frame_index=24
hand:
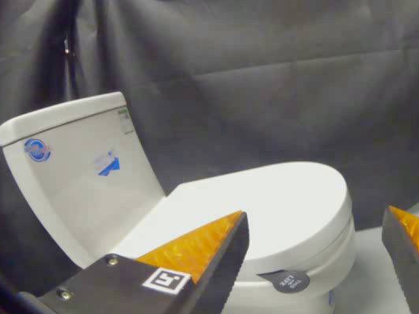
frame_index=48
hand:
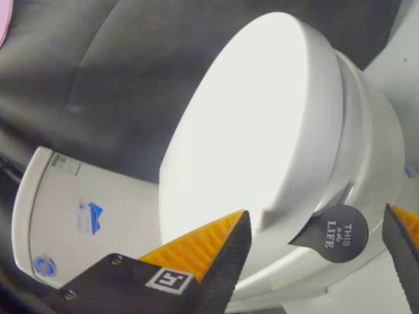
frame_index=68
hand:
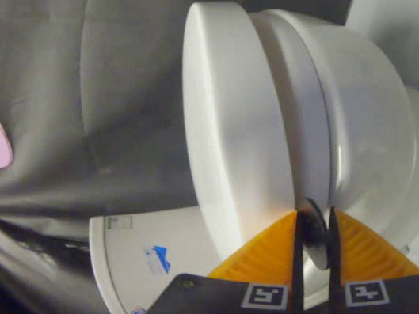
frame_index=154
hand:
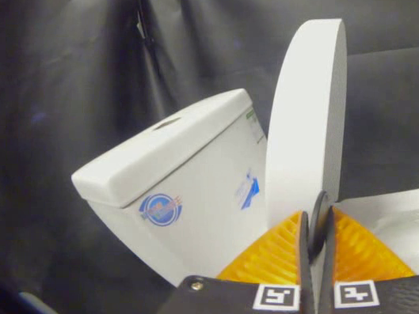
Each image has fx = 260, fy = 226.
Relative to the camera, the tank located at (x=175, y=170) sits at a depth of 12 inches.
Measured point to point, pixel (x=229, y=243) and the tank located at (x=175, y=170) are 6 inches apart.
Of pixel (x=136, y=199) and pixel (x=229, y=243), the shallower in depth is pixel (x=136, y=199).
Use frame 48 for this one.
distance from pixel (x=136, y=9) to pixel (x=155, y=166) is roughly 23 inches
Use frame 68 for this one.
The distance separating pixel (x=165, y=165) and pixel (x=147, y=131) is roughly 6 inches.
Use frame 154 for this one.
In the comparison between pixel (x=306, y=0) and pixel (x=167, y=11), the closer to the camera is pixel (x=306, y=0).
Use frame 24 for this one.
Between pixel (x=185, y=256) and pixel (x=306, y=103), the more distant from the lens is pixel (x=306, y=103).
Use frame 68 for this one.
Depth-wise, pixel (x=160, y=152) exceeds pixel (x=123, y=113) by 4 inches.
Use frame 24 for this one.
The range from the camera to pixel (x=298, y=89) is 27 inches.
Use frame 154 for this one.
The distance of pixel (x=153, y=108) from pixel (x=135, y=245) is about 19 inches.
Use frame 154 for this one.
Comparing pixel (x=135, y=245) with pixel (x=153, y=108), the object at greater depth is pixel (x=153, y=108).
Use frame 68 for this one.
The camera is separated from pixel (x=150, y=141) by 30 inches.
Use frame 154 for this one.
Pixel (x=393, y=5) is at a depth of 16 inches.
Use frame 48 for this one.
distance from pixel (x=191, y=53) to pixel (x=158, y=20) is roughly 5 inches
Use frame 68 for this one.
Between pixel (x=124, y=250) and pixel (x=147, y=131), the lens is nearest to pixel (x=124, y=250).
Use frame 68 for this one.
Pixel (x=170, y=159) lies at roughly 32 inches from the camera.
